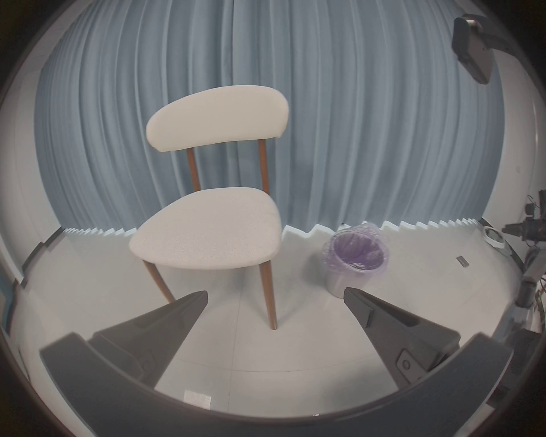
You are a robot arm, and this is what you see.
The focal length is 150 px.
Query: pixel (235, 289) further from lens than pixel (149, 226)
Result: yep
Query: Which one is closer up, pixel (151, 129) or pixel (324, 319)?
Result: pixel (151, 129)
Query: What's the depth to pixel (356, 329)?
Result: about 45.8 centimeters
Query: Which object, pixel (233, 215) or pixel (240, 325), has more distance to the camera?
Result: pixel (240, 325)
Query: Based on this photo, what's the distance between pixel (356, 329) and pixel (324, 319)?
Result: about 14.6 centimeters
